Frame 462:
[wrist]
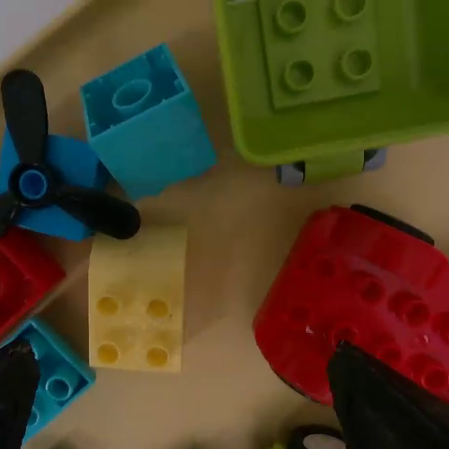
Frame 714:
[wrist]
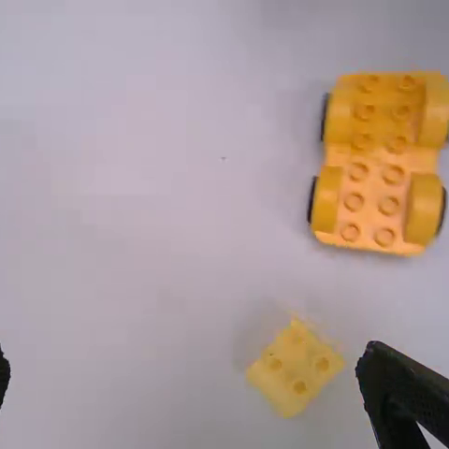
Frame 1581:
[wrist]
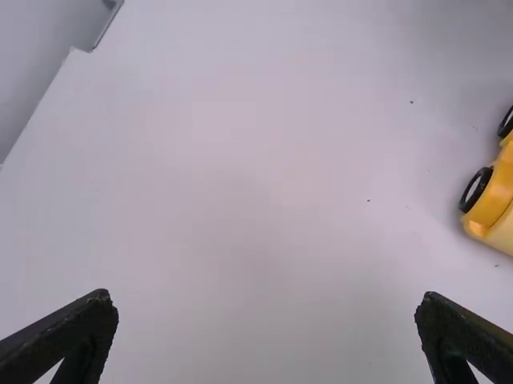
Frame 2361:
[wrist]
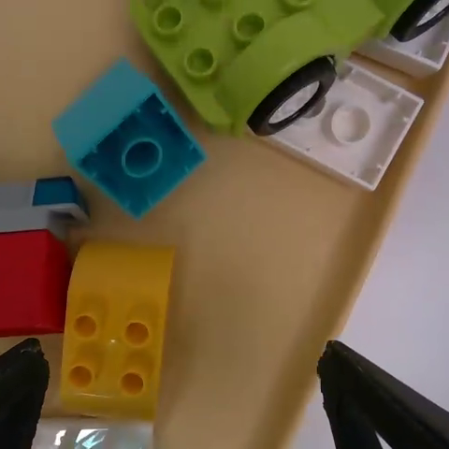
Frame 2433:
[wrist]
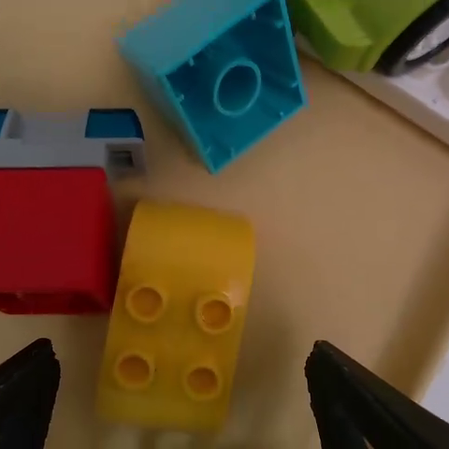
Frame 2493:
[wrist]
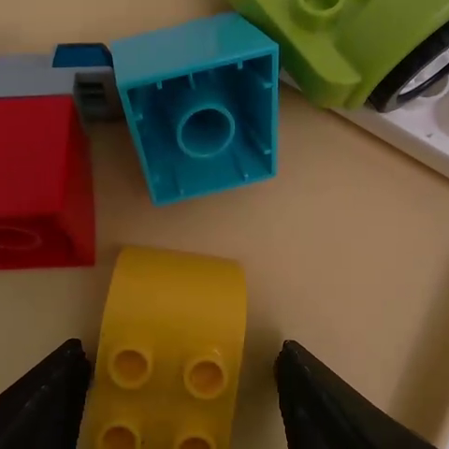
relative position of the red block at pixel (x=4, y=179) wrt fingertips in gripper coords Travel 33 millimetres left, 51 millimetres up and 6 millimetres back.
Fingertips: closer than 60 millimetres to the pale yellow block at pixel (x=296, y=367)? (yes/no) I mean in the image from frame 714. No.
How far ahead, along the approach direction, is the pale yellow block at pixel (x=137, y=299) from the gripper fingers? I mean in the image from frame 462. Estimated 27 millimetres.
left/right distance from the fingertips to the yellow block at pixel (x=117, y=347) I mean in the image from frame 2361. Should be 20 millimetres left.
